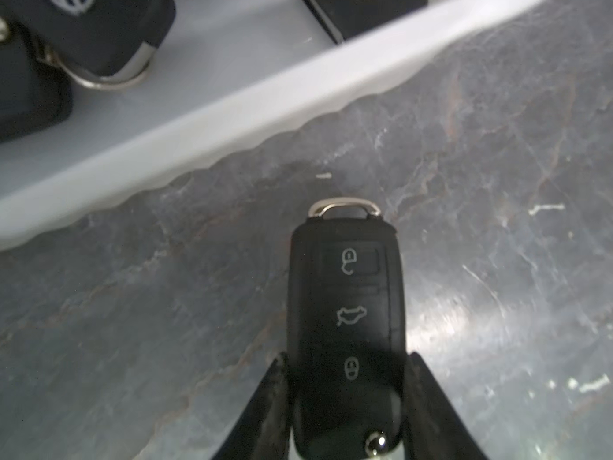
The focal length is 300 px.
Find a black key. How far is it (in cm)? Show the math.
Location: (345, 277)
Endpoints: (288, 329), (404, 329)
Size in the image = 404 - 288 = 116 px
Actual size ≈ 3.4 cm
Depth = focal length · actual size / size in the image = 300 · 3.4 / 116 = 8.8 cm
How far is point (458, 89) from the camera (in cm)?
11.5
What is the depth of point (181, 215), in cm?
10.7
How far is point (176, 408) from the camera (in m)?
0.109
